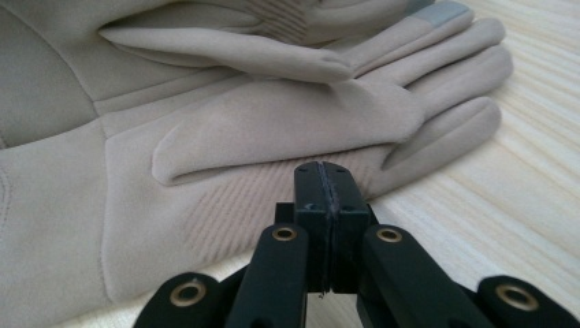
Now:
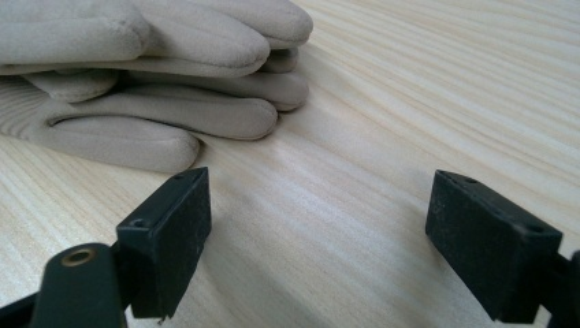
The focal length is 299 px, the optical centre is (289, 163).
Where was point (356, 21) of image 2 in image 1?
[520, 52]
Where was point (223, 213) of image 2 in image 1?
hidden
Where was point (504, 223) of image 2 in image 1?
on the gripper
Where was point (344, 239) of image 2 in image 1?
hidden
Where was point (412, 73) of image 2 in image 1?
out of view
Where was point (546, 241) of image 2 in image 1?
on the gripper
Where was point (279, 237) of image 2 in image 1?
hidden
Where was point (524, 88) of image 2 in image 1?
out of view
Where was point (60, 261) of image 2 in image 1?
on the gripper
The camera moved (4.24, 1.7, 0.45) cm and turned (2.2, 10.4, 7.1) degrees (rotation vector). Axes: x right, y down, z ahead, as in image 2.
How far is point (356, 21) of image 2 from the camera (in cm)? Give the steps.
Match in image 1: (520, 52)
Lens distortion: small
With the camera's turn undone = (520, 52) rotated by (-2.2, -10.4, -7.1) degrees = (429, 55)
Shift in x = 429 - 356 = 73 px
Pixels from centre = 429 - 289 = 140 px
Depth = (focal length * move right - pixels from centre * move ahead) / shift = (299 * 4.24 - 140 * 0.45) / 73 = (1267.76 - 63) / 73 = 1204.76 / 73 = 16.5 cm
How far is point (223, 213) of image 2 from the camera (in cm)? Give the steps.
Match in image 1: hidden, so can't triangulate
Estimated depth ~ 11.1 cm
